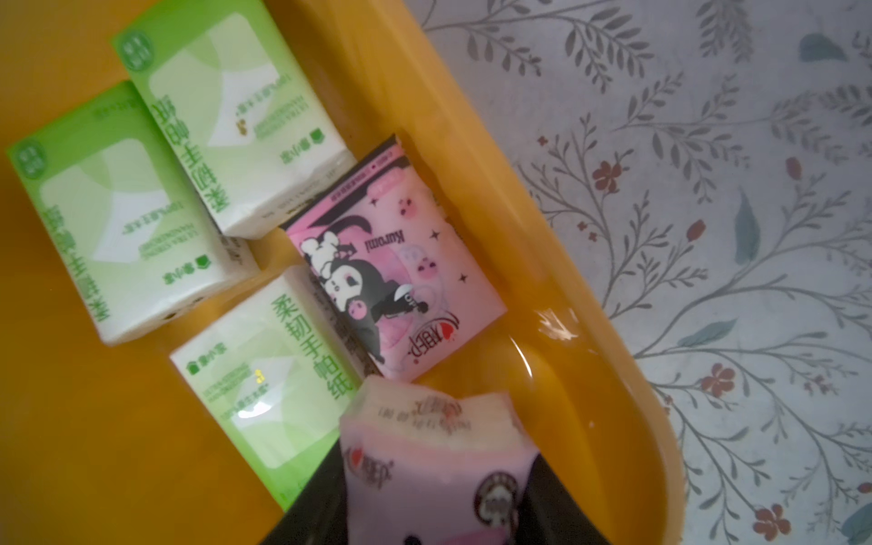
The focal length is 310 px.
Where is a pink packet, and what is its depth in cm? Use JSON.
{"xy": [410, 290], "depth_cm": 10.9}
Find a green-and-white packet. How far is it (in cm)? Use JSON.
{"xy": [141, 245], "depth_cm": 10.5}
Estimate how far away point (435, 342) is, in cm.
11.1
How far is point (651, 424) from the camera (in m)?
0.08
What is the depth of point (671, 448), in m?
0.08
